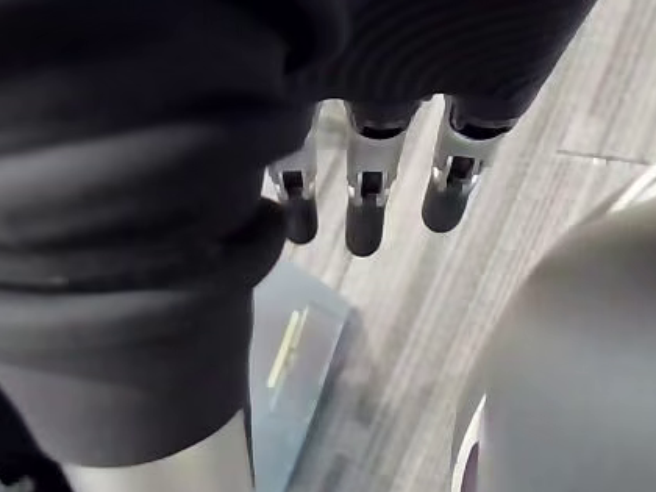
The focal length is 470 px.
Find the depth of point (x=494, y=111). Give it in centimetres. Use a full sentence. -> Point (x=494, y=111) appears at a camera distance of 10.2 cm.
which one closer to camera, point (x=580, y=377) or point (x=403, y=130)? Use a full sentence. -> Between point (x=580, y=377) and point (x=403, y=130), the one that comes first in depth is point (x=580, y=377).
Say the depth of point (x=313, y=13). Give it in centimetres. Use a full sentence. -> Point (x=313, y=13) is at a depth of 5.1 cm.
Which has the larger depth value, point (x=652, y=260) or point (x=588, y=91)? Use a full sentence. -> As for point (x=652, y=260) and point (x=588, y=91), the farther away is point (x=588, y=91).
